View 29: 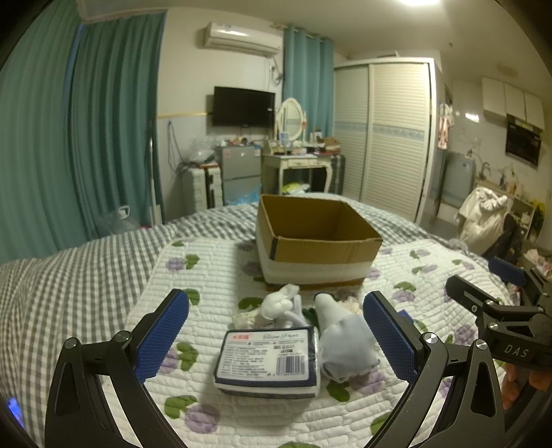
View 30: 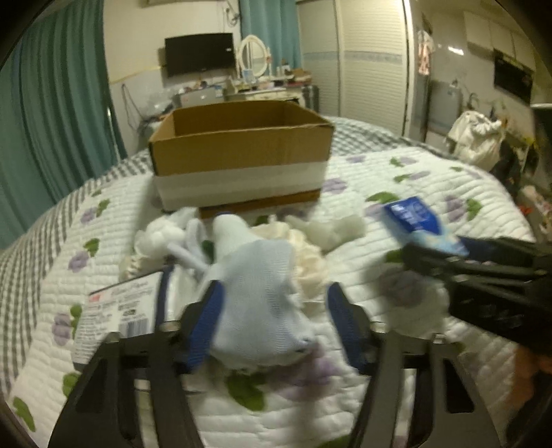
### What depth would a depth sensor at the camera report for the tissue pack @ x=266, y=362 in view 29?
Roughly 20 cm

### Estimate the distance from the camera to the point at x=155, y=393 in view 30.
Roughly 4 cm

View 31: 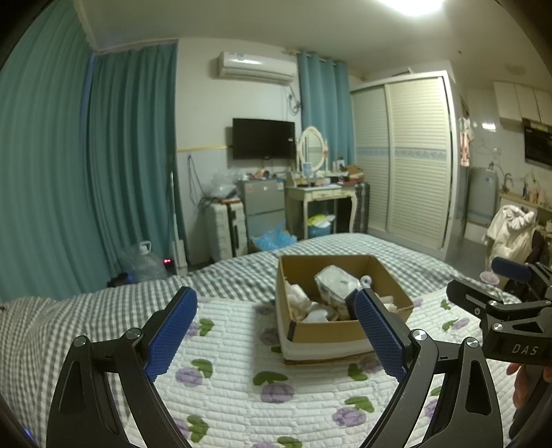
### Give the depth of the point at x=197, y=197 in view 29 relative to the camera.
Roughly 169 cm

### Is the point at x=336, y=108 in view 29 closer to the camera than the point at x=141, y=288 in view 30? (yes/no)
No

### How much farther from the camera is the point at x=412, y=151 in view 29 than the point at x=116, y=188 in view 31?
27 cm

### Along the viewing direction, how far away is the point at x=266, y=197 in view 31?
Roughly 189 cm

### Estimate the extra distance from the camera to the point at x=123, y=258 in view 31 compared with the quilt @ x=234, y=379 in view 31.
Roughly 139 cm

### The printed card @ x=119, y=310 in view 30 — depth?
Roughly 12 cm

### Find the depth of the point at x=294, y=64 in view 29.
Roughly 201 cm

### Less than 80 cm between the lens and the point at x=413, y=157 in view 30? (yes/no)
Yes

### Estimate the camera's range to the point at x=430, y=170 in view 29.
Roughly 172 cm

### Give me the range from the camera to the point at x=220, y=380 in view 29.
Roughly 18 cm

